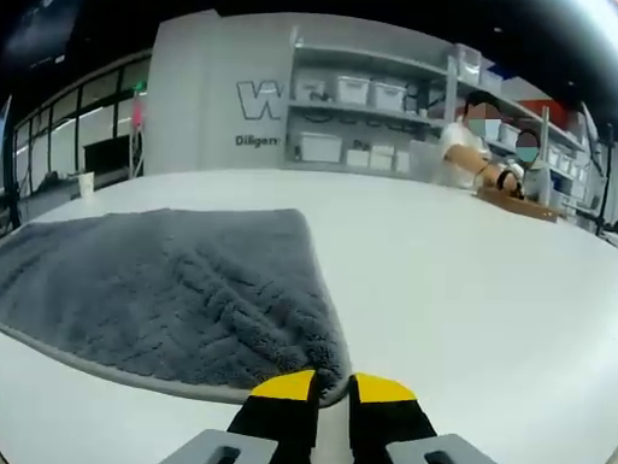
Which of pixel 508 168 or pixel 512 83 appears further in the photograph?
pixel 512 83

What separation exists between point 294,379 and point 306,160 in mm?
2397

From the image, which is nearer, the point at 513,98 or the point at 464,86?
the point at 464,86

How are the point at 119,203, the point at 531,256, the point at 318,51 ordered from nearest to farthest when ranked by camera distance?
the point at 531,256
the point at 119,203
the point at 318,51

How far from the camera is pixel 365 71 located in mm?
2413

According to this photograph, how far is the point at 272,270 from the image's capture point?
21.5 centimetres

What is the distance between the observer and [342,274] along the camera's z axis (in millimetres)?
230

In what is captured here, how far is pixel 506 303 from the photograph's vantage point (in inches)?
7.15

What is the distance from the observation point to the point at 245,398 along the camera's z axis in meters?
0.101

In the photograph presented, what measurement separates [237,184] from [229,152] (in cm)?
224.9

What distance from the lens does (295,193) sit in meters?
0.593

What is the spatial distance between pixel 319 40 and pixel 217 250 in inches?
119.14

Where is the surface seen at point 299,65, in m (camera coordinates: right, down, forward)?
(-0.135, -1.827, 2.358)

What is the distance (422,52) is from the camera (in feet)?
7.618

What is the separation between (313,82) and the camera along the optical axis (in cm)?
205.1

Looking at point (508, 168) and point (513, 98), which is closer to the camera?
point (508, 168)

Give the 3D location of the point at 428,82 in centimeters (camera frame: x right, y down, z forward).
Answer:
(131.9, -176.9, 233.9)

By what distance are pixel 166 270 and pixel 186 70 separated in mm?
3009

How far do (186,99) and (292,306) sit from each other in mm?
2982

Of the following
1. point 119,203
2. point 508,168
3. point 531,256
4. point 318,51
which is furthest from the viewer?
point 318,51

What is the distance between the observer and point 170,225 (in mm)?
322

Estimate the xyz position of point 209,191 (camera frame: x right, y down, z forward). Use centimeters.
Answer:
(-25.7, -10.9, 61.5)

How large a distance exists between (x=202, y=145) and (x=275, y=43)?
141.7 cm
